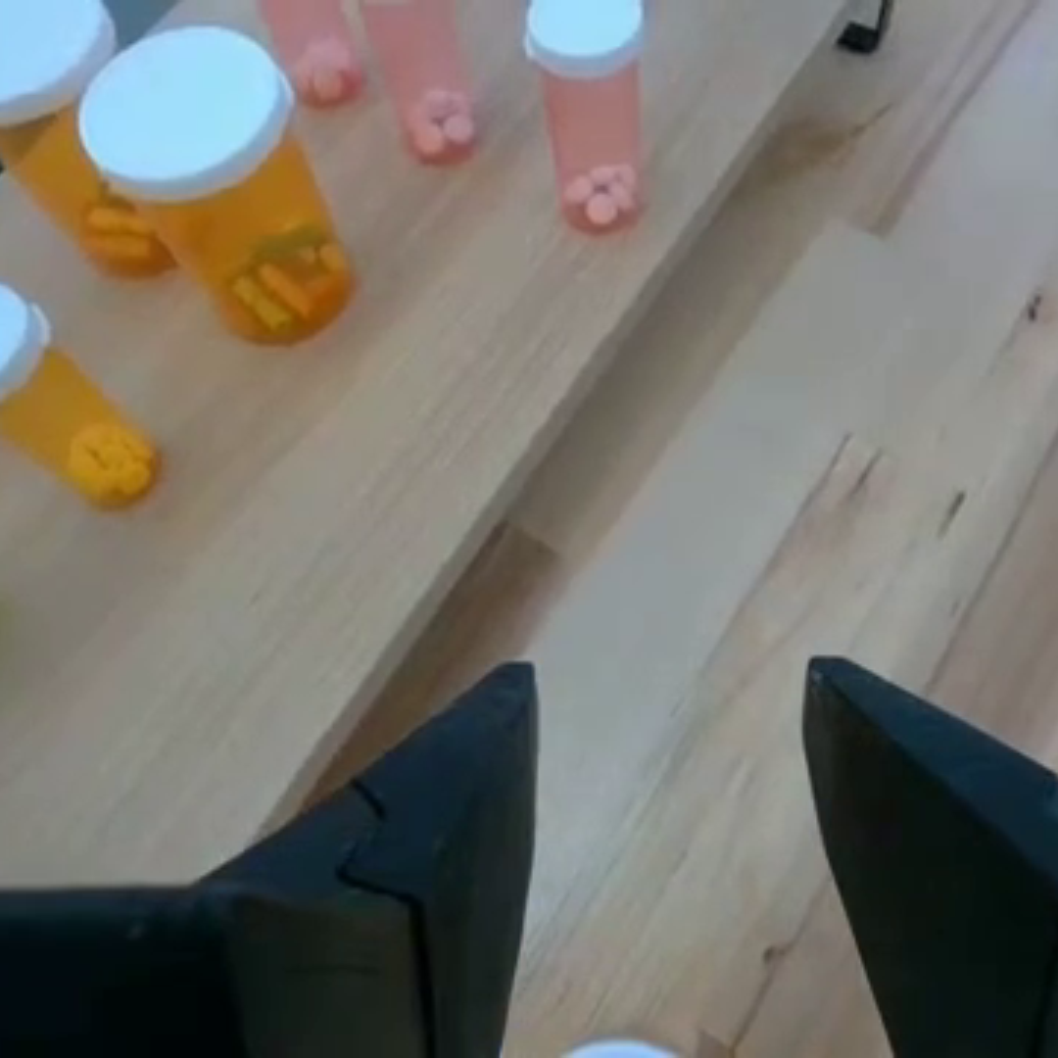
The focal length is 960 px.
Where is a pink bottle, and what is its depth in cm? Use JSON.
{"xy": [595, 72], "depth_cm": 21.6}
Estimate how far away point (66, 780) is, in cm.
22.1
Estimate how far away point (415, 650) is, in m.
0.28
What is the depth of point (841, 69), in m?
0.35
